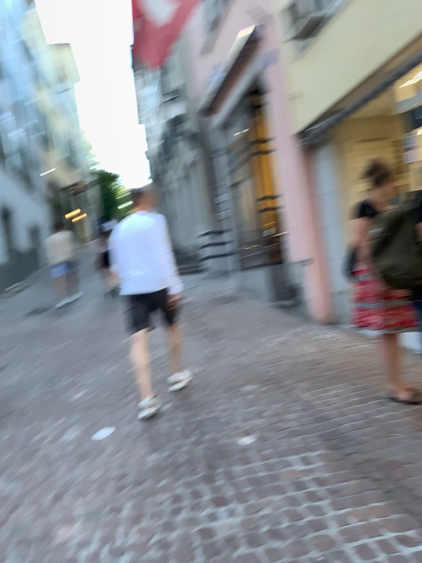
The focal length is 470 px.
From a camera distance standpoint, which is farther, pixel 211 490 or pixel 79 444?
pixel 79 444

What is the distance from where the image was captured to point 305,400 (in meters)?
3.59

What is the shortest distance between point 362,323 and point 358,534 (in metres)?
1.59

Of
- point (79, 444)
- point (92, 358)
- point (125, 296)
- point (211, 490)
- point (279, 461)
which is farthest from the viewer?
point (92, 358)

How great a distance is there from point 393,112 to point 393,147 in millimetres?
345

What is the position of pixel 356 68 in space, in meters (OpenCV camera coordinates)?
(1.30, -1.85, 4.18)

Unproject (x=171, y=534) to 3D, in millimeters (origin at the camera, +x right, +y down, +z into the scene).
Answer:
(-176, 1178, 2133)

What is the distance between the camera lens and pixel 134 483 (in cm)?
262

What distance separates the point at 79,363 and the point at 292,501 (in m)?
2.93

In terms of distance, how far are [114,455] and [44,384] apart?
5.33ft

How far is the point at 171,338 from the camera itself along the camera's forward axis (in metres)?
4.29

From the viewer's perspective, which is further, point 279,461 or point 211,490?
point 279,461

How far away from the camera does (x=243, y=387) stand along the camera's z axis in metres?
3.99

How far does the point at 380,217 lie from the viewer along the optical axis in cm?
278

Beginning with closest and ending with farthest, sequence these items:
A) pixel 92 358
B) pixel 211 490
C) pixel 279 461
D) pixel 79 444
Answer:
pixel 211 490 < pixel 279 461 < pixel 79 444 < pixel 92 358

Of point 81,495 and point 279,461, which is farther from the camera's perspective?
point 279,461

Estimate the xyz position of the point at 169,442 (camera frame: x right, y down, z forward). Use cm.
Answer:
(-27, 110, 309)

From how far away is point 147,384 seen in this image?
3838 millimetres

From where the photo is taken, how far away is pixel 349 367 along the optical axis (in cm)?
410

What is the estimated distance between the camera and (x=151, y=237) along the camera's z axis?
3.75 m

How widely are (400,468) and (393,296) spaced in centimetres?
115

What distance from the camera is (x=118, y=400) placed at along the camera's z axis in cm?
389

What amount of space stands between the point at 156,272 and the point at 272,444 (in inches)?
61.8
